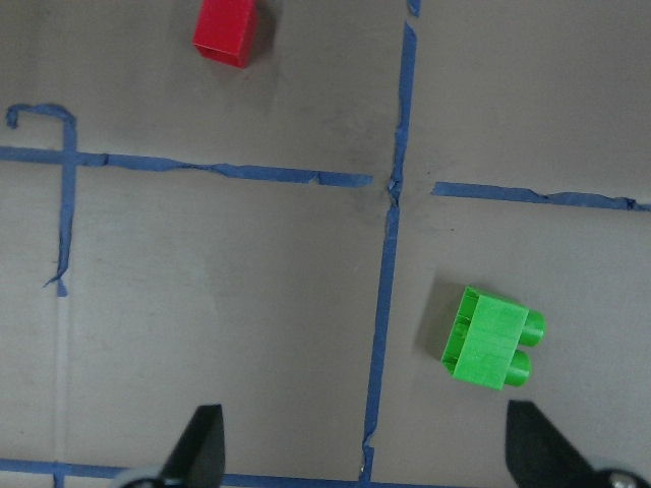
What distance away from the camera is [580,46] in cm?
34.1

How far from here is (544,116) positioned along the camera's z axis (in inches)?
13.66

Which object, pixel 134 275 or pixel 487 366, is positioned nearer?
pixel 487 366

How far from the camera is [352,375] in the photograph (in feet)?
1.21

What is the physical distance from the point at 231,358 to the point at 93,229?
14.1 centimetres

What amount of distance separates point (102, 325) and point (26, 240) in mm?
84

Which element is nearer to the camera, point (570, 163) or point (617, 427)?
point (570, 163)

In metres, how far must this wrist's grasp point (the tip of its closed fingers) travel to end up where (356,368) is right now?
0.21

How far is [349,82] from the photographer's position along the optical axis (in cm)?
34.2

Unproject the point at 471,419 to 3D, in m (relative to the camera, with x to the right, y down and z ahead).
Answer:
(0.113, 0.138, 0.373)

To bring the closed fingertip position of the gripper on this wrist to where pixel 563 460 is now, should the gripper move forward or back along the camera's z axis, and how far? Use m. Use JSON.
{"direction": "back", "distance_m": 0.049}

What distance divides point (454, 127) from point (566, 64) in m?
0.09

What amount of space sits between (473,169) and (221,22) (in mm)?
202

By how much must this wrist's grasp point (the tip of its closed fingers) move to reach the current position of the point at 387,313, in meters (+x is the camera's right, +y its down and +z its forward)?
(0.034, -0.004, 0.202)

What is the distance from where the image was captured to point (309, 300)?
0.36 meters

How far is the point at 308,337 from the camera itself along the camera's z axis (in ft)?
1.19

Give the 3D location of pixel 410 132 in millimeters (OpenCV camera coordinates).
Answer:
(61, -82, 346)

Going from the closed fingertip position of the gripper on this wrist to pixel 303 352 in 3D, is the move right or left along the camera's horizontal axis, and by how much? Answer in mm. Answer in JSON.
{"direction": "left", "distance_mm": 30}

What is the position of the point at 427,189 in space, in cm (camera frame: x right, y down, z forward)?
(7.4, -4.0, 35.1)

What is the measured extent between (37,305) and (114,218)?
9.0 cm

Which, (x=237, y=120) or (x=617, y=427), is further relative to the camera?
(x=617, y=427)

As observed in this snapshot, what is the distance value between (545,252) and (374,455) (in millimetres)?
207

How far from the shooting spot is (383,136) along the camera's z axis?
0.35m

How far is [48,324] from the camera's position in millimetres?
358

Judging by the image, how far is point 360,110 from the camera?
344 mm
